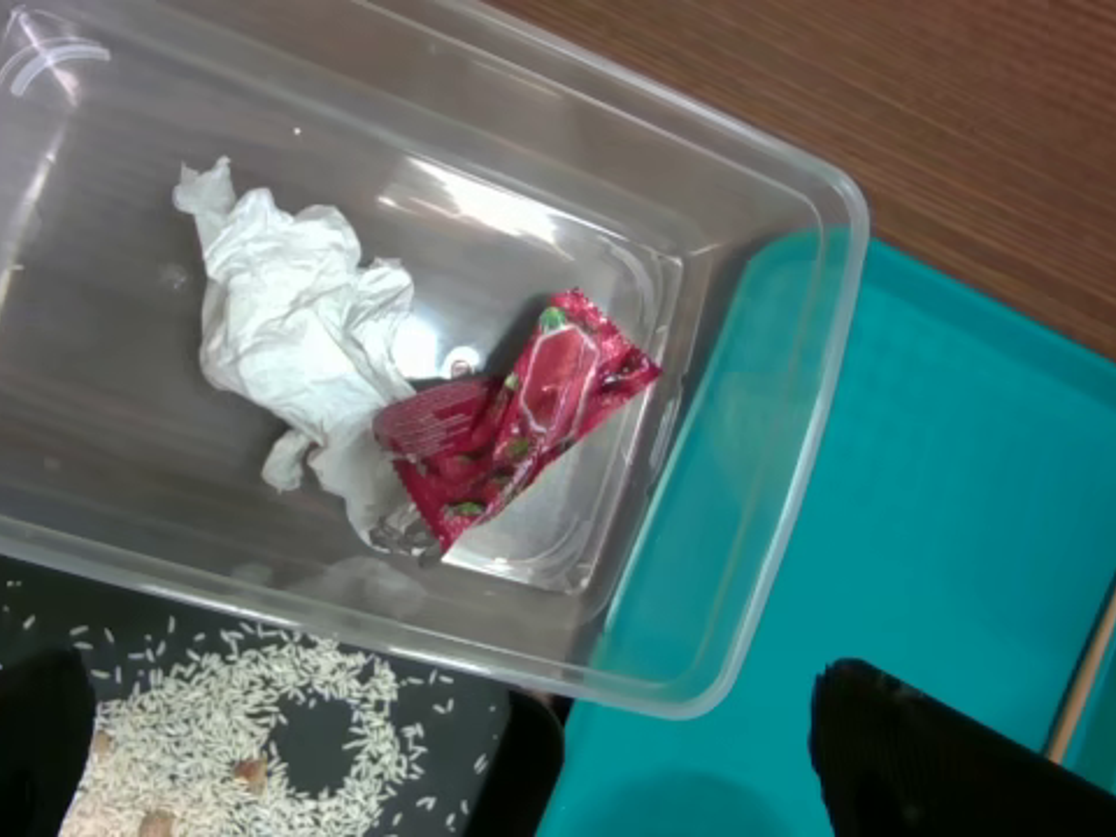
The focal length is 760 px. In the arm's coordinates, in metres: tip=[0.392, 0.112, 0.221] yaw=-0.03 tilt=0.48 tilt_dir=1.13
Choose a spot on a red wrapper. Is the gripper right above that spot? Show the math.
Red wrapper: at (477, 433)
Going straight down, the gripper lands at: (346, 497)
Offset right in the picture ~ 0.048 m
Offset up in the picture ~ 0.026 m
Picture right, in the arm's axes = (cos(yaw), sin(yaw)) = (cos(-0.03), sin(-0.03)) = (1.000, -0.030)
Picture up, in the arm's axes = (-sin(yaw), cos(yaw)) = (0.030, 1.000)
Move = offset right * picture right + offset up * picture up = 0.048 * (1.000, -0.030) + 0.026 * (0.030, 1.000) = (0.049, 0.025) m
Target = tip + move = (0.392, 0.112) + (0.049, 0.025) = (0.441, 0.137) m
Distance to move = sqrt(0.049**2 + 0.025**2) = 0.055 m
Lined up (within 0.02 m)? 0.055 >= 0.02, so no
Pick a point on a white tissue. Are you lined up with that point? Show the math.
White tissue: at (301, 312)
Going straight down, the gripper lands at: (346, 497)
Offset right in the picture ~ -0.018 m
Offset up in the picture ~ 0.067 m
Picture right, in the arm's axes = (cos(yaw), sin(yaw)) = (cos(-0.03), sin(-0.03)) = (1.000, -0.030)
Picture up, in the arm's axes = (-sin(yaw), cos(yaw)) = (0.030, 1.000)
Move = offset right * picture right + offset up * picture up = -0.018 * (1.000, -0.030) + 0.067 * (0.030, 1.000) = (-0.016, 0.068) m
Target = tip + move = (0.392, 0.112) + (-0.016, 0.068) = (0.376, 0.180) m
Distance to move = sqrt((-0.016)**2 + 0.068**2) = 0.070 m
Lined up (within 0.02 m)? 0.070 >= 0.02, so no
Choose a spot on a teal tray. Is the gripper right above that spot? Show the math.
Teal tray: at (1003, 484)
Going straight down, the gripper lands at: (346, 497)
Offset right in the picture ~ 0.335 m
Offset up in the picture ~ 0.000 m
Picture right, in the arm's axes = (cos(yaw), sin(yaw)) = (cos(-0.03), sin(-0.03)) = (1.000, -0.030)
Picture up, in the arm's axes = (-sin(yaw), cos(yaw)) = (0.030, 1.000)
Move = offset right * picture right + offset up * picture up = 0.335 * (1.000, -0.030) + 0.000 * (0.030, 1.000) = (0.335, -0.010) m
Target = tip + move = (0.392, 0.112) + (0.335, -0.010) = (0.727, 0.102) m
Distance to move = sqrt(0.335**2 + (-0.010)**2) = 0.335 m
Lined up (within 0.02 m)? 0.335 >= 0.02, so no
